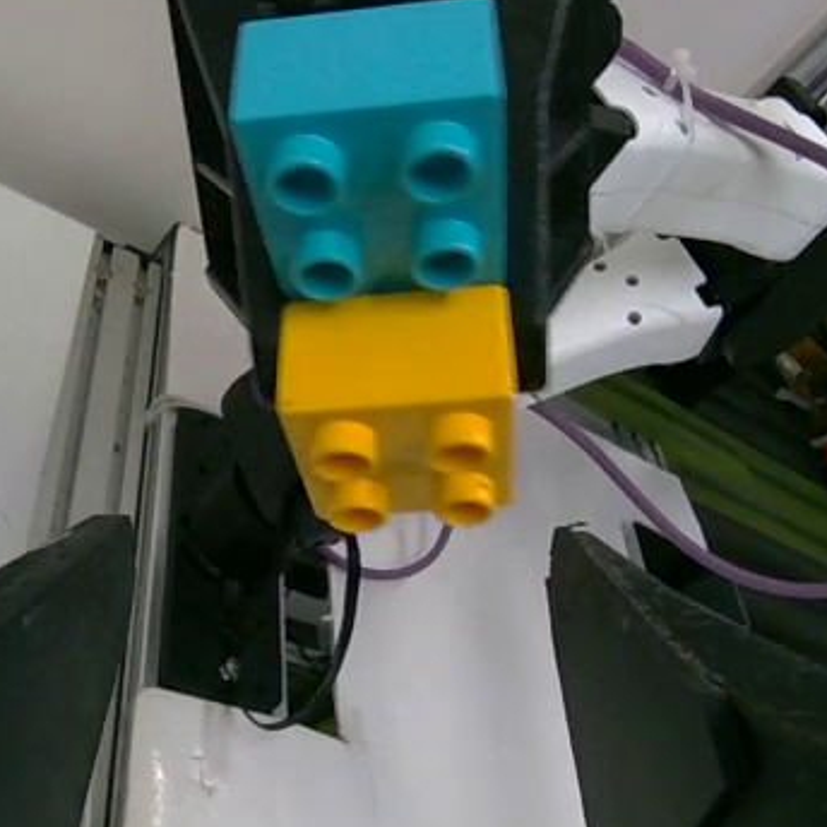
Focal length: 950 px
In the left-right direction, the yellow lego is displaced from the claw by 9 millimetres right.
